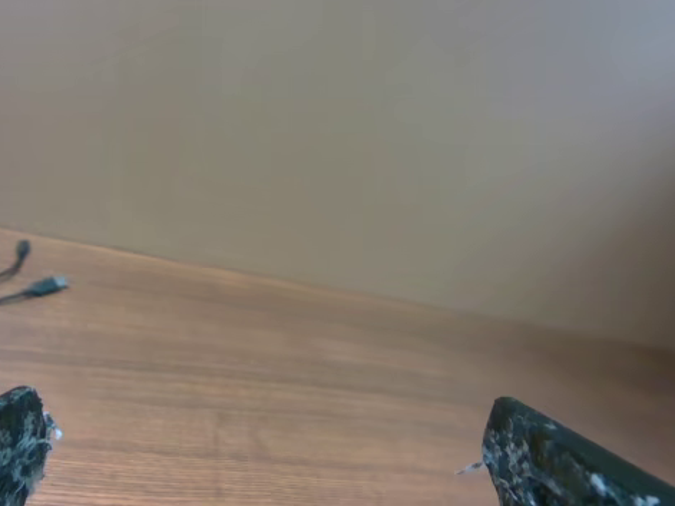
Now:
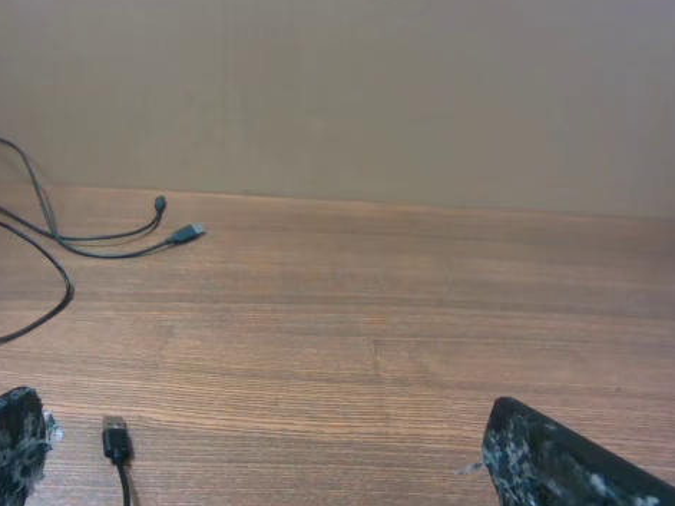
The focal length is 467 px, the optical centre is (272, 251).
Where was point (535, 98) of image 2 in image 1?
[382, 203]
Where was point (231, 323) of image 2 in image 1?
[80, 388]
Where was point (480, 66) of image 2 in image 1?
[341, 170]
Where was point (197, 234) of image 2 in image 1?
[58, 287]
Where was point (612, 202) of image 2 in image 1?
[434, 296]
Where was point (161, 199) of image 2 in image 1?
[24, 244]
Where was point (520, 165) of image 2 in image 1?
[366, 256]
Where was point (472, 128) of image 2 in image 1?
[330, 219]
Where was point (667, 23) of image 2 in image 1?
[477, 165]
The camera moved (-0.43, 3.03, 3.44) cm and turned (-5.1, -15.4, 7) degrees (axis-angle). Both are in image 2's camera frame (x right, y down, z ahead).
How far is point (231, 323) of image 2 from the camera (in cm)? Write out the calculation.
In image 1: (80, 388)
Lens distortion: small
Corrected for the turn = (80, 388) rotated by (5.1, 15.4, -7) degrees = (231, 350)
Parallax in y = 350 - 323 = 27 px
Pixels from centre = 350 - 251 = 99 px
Depth = (focal length * move down - pixels from centre * move ahead) / parallax = (467 * 3.03 - 99 * 3.44) / 27 = (1415.01 - 340.56) / 27 = 1074.45 / 27 = 39.8 cm
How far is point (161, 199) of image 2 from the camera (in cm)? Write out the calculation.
In image 1: (24, 244)
Lens distortion: small
Corrected for the turn = (24, 244) rotated by (5.1, 15.4, -7) degrees = (166, 225)
Parallax in y = 225 - 199 = 26 px
Pixels from centre = 225 - 251 = -26 px
Depth = (focal length * move down - pixels from centre * move ahead) / parallax = (467 * 3.03 - (-26) * 3.44) / 26 = (1415.01 - (-89.44)) / 26 = 1504.45 / 26 = 57.9 cm
